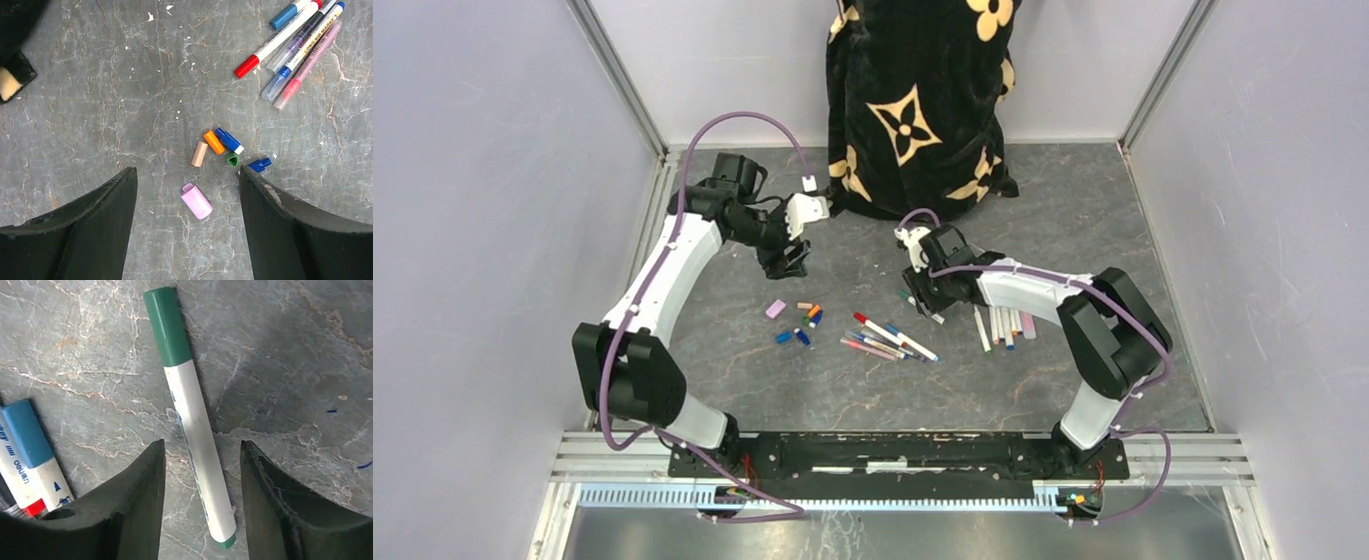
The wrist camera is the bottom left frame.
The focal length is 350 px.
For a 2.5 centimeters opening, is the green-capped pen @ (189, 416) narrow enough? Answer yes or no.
yes

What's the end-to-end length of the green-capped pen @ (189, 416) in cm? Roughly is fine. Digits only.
12

